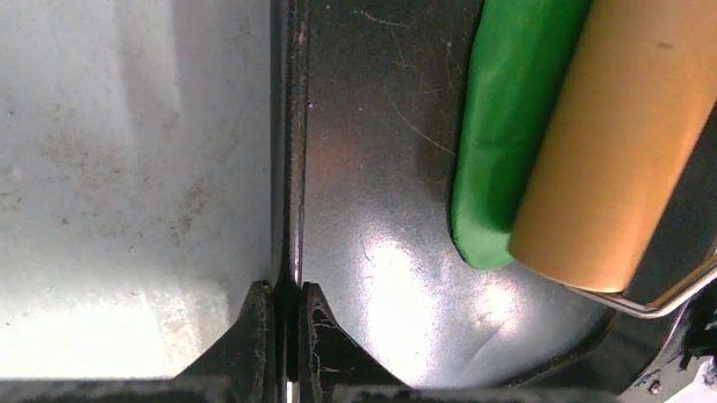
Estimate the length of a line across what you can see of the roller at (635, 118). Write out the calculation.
Actual span ~ 4.1 cm
Endpoints: (564, 84), (693, 146)
Apparent span = sqrt((693 - 564)**2 + (146 - 84)**2) = 143 px
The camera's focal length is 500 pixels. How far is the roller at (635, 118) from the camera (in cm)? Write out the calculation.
Distance from the camera = focal length * actual span / apparent span = 500 * 4.1 / 143 = 14.3 cm
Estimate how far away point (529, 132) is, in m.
0.173
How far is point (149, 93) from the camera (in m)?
0.112
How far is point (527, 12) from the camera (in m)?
0.149
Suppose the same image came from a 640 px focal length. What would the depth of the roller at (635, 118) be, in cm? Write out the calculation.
Distance from the camera = focal length * actual span / apparent span = 640 * 4.1 / 143 = 18.3 cm
